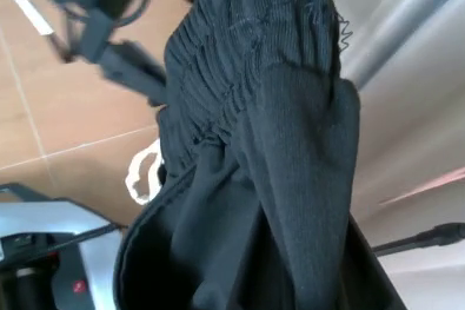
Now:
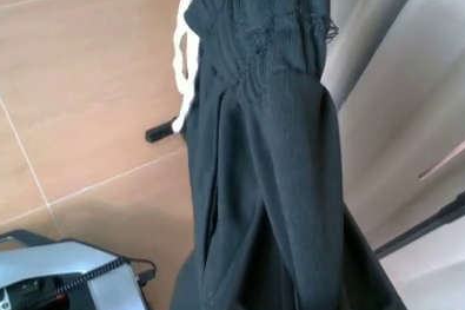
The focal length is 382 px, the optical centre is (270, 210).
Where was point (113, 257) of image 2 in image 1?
[105, 222]
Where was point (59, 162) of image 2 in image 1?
[59, 113]
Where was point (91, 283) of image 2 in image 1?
[82, 245]
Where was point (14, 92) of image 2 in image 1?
[19, 34]
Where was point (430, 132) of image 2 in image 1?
[425, 150]
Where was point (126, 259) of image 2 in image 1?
[118, 226]
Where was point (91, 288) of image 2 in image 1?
[81, 249]
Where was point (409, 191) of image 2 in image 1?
[396, 198]
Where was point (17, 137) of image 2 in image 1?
[18, 82]
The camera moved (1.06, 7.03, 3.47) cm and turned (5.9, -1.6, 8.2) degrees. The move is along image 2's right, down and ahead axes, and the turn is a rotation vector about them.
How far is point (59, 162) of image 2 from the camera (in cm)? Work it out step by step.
In image 1: (59, 113)
Lens distortion: small
Without the rotation = (59, 113) rotated by (-5.9, 1.6, -8.2) degrees = (67, 184)
Parallax in y = 184 - 162 = 22 px
Pixels from centre = 184 - 210 = -26 px
Depth = (focal length * move down - pixels from centre * move ahead) / parallax = (382 * 7.03 - (-26) * 3.47) / 22 = (2685.46 - (-90.22)) / 22 = 2775.68 / 22 = 126.2 cm
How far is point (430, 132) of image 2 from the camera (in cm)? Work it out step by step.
In image 1: (425, 150)
Lens distortion: small
Without the rotation = (425, 150) rotated by (-5.9, 1.6, -8.2) degrees = (428, 167)
Parallax in y = 167 - 132 = 35 px
Pixels from centre = 167 - 210 = -43 px
Depth = (focal length * move down - pixels from centre * move ahead) / parallax = (382 * 7.03 - (-43) * 3.47) / 35 = (2685.46 - (-149.21)) / 35 = 2834.67 / 35 = 81.0 cm
